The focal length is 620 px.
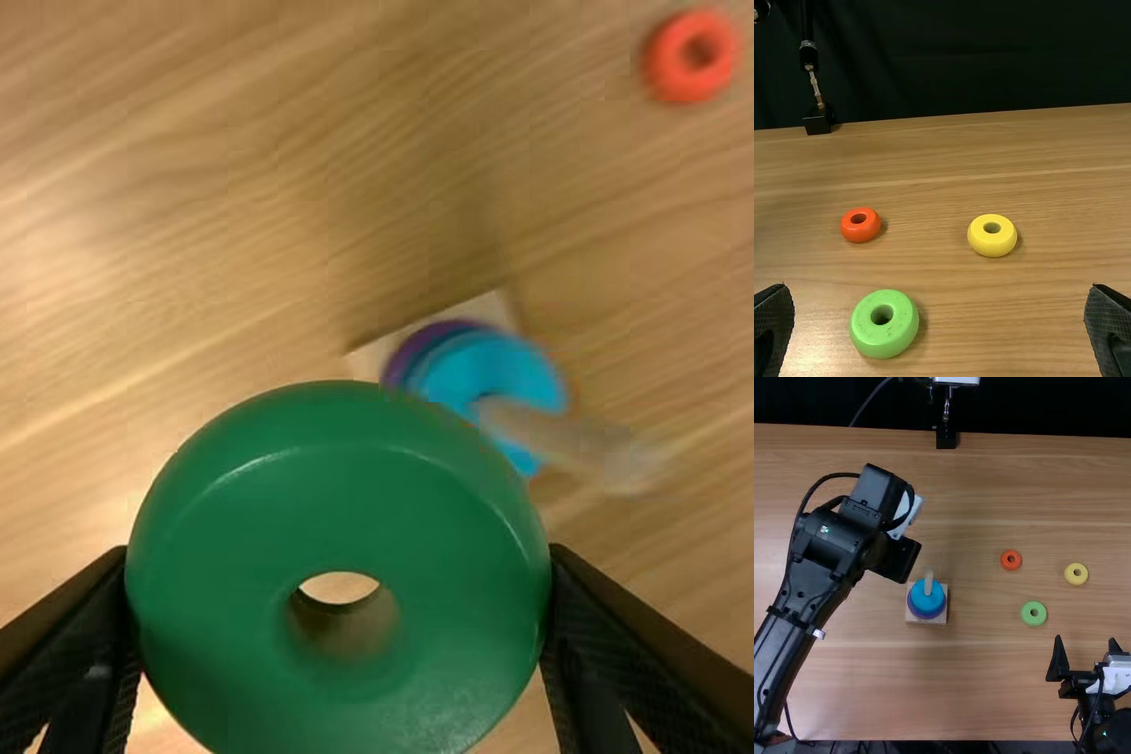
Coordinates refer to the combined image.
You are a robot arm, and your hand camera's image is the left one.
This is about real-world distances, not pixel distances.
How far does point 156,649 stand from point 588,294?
0.975 ft

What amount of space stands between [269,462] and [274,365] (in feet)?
0.80

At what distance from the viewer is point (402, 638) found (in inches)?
3.08

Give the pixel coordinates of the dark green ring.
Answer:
[344,470]

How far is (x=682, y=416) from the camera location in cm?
33.7

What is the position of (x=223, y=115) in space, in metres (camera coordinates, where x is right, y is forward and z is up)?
(-0.076, 0.300, 0.130)

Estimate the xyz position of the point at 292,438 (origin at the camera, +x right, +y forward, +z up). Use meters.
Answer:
(-0.010, 0.072, -0.007)

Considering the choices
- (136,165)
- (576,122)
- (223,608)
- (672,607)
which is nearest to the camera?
(223,608)

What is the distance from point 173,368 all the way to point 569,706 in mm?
271

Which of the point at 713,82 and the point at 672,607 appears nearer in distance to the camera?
the point at 713,82

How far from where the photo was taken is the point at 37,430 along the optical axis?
29.9 cm

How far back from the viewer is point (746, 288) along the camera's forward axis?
337 millimetres

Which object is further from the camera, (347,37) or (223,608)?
(347,37)

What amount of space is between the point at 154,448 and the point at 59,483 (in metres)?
0.05

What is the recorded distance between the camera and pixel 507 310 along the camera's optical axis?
0.32 metres

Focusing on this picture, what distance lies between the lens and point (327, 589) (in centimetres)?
31.1

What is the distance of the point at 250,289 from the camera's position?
0.31 metres

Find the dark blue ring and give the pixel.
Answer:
[416,371]

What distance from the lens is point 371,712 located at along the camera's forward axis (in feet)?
0.26
